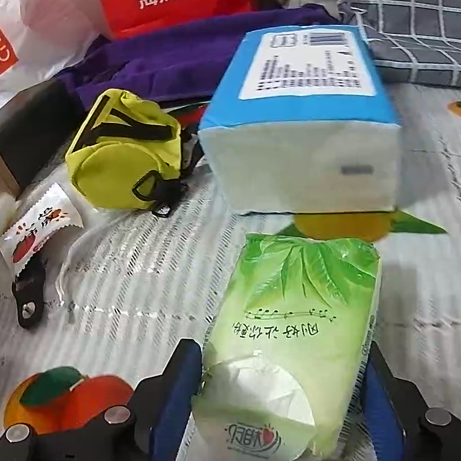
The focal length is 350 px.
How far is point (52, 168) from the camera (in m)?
0.265
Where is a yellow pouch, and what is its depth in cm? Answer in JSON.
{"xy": [123, 160], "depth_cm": 17.8}
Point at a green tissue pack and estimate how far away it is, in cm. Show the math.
Pixel: (288, 342)
Opposite edges: (211, 326), (362, 370)
Apparent size = sqrt((362 - 211)^2 + (370 - 326)^2) = 157 px
Actual size: about 5.2 cm
Distance from the camera = focal length * actual size / apparent size = 350 * 5.2 / 157 = 11.6 cm
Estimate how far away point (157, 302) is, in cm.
15.6
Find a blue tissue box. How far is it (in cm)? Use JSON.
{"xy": [300, 129], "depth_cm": 14.1}
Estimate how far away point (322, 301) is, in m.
0.113
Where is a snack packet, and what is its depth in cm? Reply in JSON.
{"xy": [54, 212], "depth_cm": 20.0}
